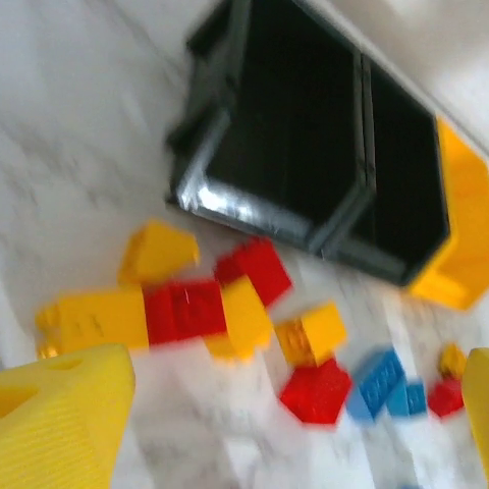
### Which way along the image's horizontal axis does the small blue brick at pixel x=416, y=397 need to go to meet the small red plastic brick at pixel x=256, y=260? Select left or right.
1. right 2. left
2.

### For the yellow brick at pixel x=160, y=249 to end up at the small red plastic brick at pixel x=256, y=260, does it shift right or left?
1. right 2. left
1.

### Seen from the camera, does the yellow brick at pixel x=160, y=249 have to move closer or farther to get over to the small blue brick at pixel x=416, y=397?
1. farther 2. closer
1.

